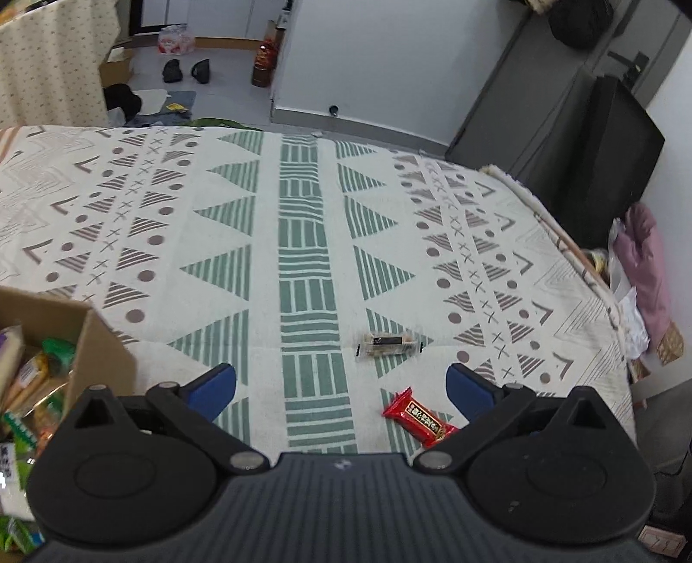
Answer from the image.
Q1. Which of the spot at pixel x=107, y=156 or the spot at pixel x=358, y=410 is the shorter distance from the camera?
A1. spot at pixel x=358, y=410

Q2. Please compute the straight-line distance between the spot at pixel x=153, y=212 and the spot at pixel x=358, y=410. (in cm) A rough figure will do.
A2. 30

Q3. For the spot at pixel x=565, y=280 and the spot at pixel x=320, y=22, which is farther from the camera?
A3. spot at pixel x=320, y=22

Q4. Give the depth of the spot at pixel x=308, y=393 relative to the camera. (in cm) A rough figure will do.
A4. 26

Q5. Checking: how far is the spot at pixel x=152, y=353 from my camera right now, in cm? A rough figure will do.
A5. 23

